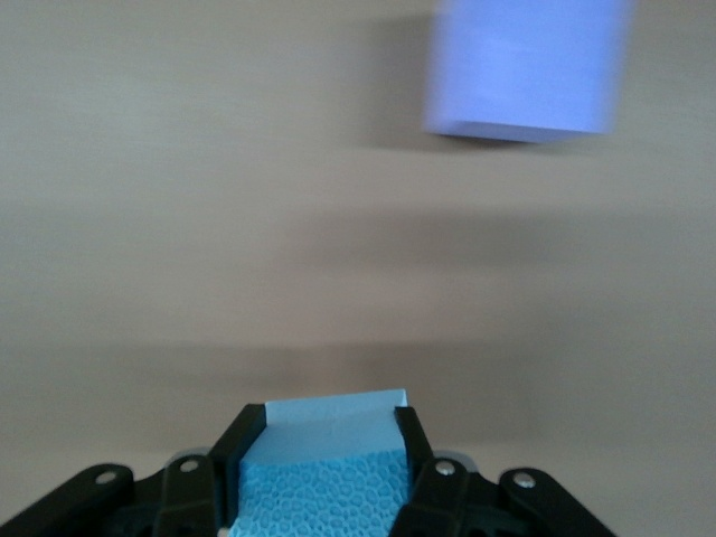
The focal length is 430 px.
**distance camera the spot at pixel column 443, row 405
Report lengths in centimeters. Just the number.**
26.4

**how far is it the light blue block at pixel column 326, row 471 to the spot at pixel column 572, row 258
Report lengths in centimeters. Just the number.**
19.1

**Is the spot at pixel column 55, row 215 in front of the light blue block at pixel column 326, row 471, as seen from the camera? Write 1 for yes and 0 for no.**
0

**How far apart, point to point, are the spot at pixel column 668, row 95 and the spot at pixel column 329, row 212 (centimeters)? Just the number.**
19.1

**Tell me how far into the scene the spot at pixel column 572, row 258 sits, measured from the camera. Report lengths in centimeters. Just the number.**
24.6

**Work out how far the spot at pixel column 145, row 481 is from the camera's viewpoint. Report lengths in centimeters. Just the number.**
11.5

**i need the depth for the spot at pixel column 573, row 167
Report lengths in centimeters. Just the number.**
23.4

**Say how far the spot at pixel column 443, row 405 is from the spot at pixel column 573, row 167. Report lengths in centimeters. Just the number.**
15.6

